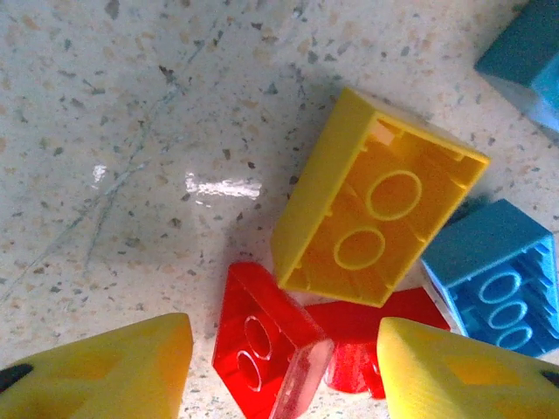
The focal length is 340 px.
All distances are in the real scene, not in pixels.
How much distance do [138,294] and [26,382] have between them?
0.171ft

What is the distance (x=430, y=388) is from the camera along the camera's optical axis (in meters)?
0.06

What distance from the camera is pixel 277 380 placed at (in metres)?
0.10

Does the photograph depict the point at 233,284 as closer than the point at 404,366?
No

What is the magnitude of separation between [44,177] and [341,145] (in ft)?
0.24

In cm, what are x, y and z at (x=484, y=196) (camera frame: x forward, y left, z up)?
(10.9, -6.6, 0.4)

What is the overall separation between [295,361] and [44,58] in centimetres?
8.8

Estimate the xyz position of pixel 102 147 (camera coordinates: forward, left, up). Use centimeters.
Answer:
(8.3, 4.3, 1.5)

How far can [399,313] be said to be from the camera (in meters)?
0.12

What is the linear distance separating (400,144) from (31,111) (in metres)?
0.09

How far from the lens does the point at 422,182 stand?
3.16 inches

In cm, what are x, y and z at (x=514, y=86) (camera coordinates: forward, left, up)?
(7.7, -5.4, 2.8)

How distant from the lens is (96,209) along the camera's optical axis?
0.09 metres

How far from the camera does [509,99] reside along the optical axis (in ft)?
0.29

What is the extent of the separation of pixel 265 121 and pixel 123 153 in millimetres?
36

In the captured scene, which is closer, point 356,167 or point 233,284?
point 356,167

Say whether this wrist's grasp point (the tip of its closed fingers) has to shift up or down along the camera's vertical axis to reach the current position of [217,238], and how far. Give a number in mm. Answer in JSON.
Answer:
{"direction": "up", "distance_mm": 25}

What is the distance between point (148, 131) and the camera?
0.270ft

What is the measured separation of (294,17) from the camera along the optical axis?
2.90 inches

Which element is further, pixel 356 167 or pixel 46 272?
pixel 46 272

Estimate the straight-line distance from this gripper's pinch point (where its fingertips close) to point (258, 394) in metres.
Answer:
0.03

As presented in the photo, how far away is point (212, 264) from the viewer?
0.11 meters

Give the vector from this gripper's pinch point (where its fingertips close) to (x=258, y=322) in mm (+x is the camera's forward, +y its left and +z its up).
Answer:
(4, 7, 2)

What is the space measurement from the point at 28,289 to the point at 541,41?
5.86 inches

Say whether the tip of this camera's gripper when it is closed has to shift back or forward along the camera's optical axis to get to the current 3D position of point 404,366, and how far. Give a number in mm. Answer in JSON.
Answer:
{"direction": "back", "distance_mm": 19}
